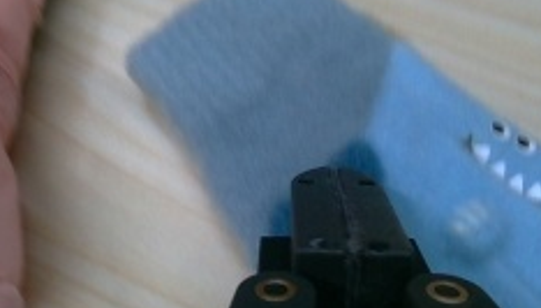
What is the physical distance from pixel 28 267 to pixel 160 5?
0.272 feet

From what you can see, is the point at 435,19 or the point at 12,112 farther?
the point at 435,19

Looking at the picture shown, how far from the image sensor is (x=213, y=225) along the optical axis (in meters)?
0.12

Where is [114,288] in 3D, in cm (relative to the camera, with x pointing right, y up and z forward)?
(-3.7, -3.2, 11.8)

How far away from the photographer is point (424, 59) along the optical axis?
136 mm

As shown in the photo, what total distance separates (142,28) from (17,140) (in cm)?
4.7

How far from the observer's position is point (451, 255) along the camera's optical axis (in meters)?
0.10

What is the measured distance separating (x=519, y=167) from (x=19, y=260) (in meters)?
0.11

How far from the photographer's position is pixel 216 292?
116 millimetres

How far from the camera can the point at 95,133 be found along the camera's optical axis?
0.14 m

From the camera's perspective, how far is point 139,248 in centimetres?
12.1

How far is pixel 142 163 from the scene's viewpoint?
0.431 feet

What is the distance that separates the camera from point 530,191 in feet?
0.34

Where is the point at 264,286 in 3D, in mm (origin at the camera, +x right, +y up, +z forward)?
(-1, -19, 71)

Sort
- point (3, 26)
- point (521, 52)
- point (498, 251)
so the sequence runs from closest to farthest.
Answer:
point (498, 251) < point (3, 26) < point (521, 52)

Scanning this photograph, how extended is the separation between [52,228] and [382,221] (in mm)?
84

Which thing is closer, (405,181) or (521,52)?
(405,181)

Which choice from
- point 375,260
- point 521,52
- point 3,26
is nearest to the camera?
point 375,260

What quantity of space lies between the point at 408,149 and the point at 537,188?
1.13 inches

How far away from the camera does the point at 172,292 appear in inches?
4.59

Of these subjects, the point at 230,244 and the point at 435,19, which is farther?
the point at 435,19

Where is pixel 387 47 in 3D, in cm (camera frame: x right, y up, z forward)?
(3.1, 2.8, 13.3)

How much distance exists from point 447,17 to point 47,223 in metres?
0.12
